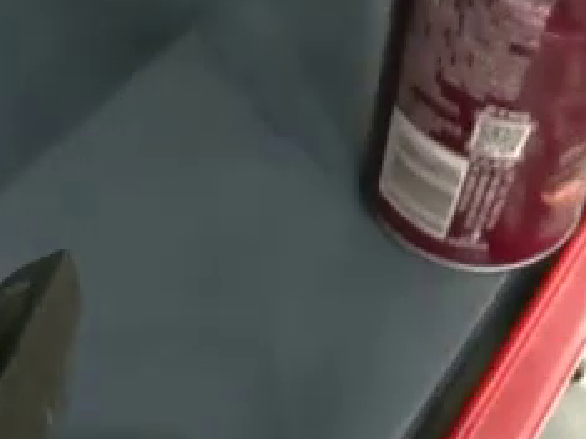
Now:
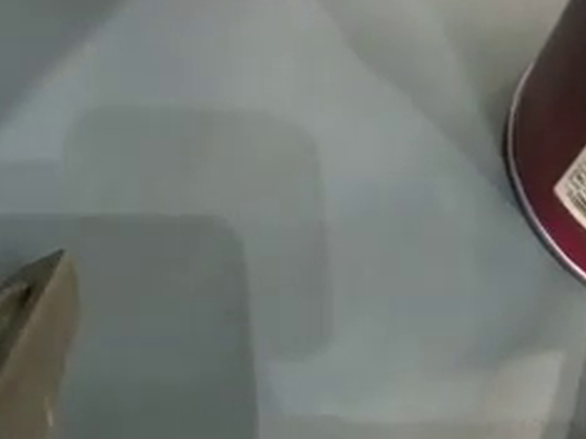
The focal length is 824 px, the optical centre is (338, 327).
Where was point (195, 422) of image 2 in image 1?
[158, 311]
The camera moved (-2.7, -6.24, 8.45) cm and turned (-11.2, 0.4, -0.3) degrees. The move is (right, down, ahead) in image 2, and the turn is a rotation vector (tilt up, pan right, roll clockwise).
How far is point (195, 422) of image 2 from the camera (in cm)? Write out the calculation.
Same point in image 1: (158, 311)
Lens distortion: small
Corrected for the turn = (158, 311) rotated by (11.2, -0.4, 0.3) degrees = (148, 146)
Shift in y = 146 - 422 = -276 px
Pixels from centre = 146 - 327 = -181 px
Depth = (focal length × move down - pixels from centre × move ahead) / shift = (824 × (-6.24) - (-181) × 8.45) / (-276) = (-5141.76 - (-1529.45)) / (-276) = -3612.31 / (-276) = 13.1 cm
